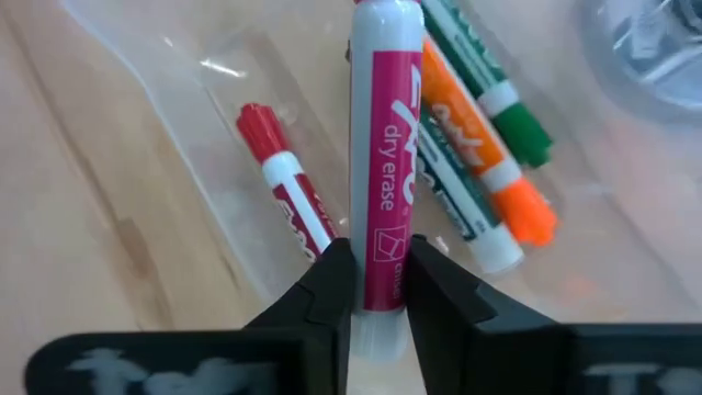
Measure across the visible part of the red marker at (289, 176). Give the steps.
Physical size ≈ 1.7 cm
Opposite edges: (270, 187), (303, 170)
Size in the image = √((303 − 270)² + (187 − 170)²) = 37 px
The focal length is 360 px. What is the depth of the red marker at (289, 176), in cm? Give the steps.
Distance from the camera = focal length × physical size / size in the image = 360 × 1.7 / 37 = 16.5 cm
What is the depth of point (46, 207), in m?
0.189
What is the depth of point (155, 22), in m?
0.192
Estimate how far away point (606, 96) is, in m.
0.167
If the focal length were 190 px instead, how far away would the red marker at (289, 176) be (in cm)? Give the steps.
Distance from the camera = focal length × physical size / size in the image = 190 × 1.7 / 37 = 8.7 cm
